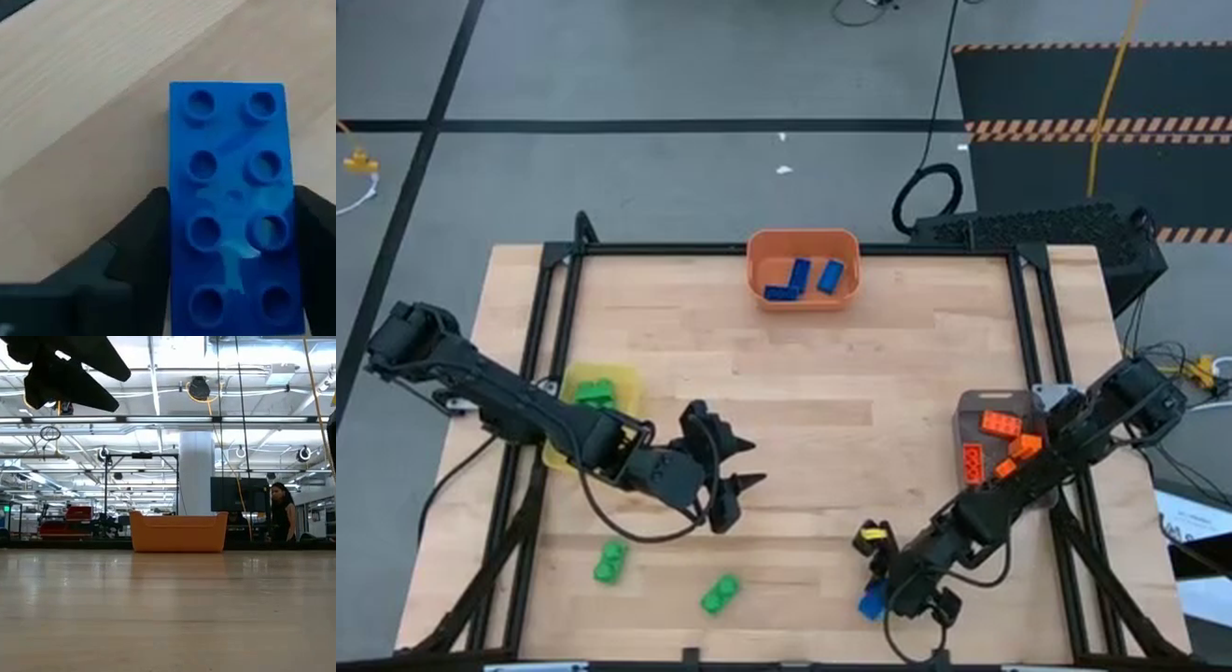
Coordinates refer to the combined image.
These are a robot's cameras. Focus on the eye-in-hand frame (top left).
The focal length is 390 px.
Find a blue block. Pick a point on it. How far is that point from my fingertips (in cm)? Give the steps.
Where the fingertips would meet: pixel (224, 204), depth ≈ 10.9 cm
Blue block: pixel (229, 208), depth ≈ 9.5 cm
Forward = object depth − fingertip depth = 9.5 − 10.9 = -1.4 cm
Right of the fingertips ≈ 0.0 cm
Down from the fingertips ≈ -0.1 cm
Straight-line distance = √(forward² + right² + down²) = √((-1.4)² + 0.0² + (-0.1)²) = 1.4 cm
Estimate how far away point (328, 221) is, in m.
0.08
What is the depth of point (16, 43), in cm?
12.7
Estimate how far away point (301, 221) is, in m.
0.09
